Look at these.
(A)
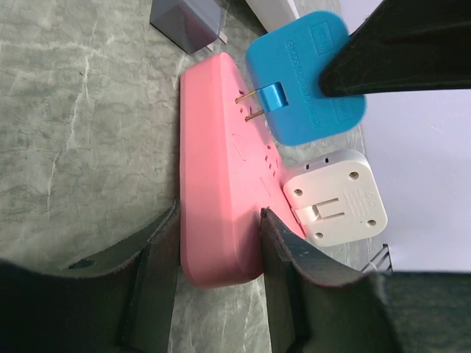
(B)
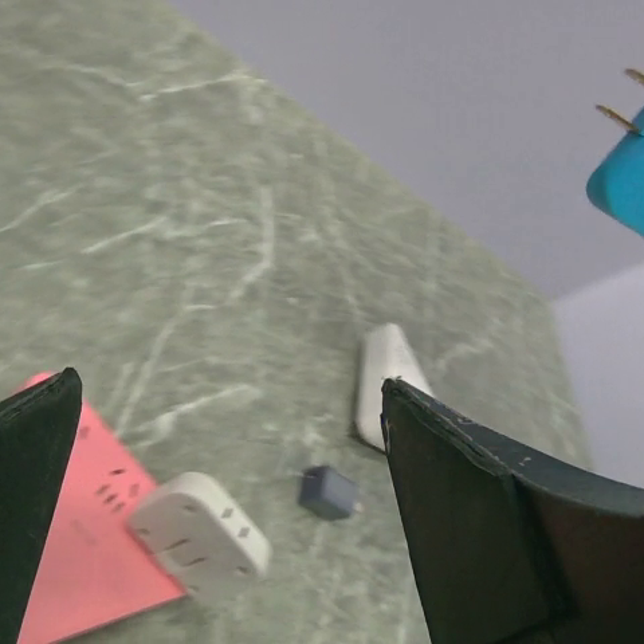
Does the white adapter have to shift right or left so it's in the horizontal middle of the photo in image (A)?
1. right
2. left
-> 2. left
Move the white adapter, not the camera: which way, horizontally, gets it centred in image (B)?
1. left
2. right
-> 2. right
